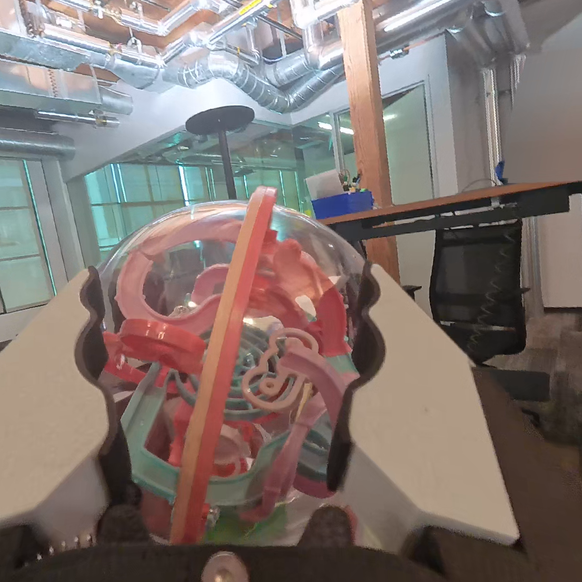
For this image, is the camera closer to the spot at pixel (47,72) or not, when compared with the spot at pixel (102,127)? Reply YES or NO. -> YES
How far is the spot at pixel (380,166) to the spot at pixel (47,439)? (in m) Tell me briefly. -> Somewhere around 3.17 meters.
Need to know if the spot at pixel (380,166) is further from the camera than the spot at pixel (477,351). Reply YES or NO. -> YES
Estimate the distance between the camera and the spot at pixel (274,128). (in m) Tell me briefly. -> 4.72 meters or so.
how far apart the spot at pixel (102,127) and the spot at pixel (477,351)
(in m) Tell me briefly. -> That's roughly 4.66 meters.
